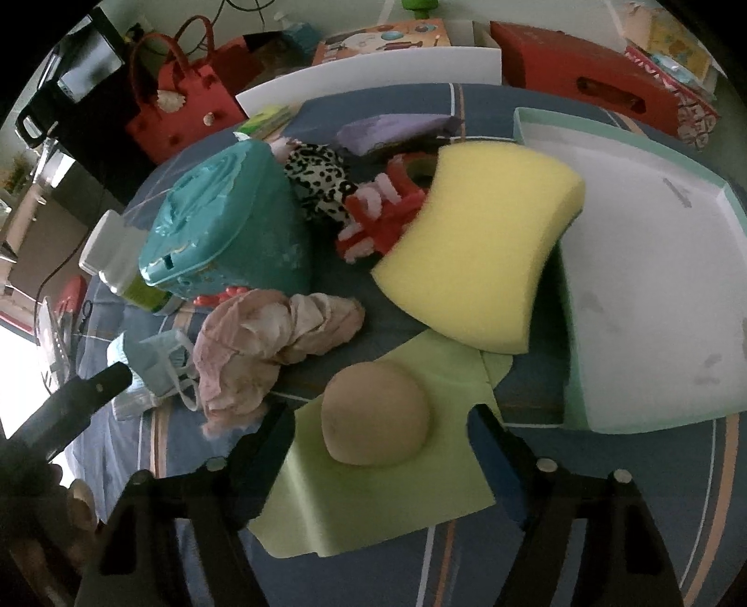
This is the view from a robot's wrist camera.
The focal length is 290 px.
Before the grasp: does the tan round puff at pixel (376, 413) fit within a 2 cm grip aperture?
no

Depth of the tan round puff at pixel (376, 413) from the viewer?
12.0 cm

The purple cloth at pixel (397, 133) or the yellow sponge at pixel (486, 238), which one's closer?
the yellow sponge

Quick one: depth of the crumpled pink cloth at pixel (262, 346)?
11.8 cm

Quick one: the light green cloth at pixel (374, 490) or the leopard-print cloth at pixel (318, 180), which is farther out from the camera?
the leopard-print cloth

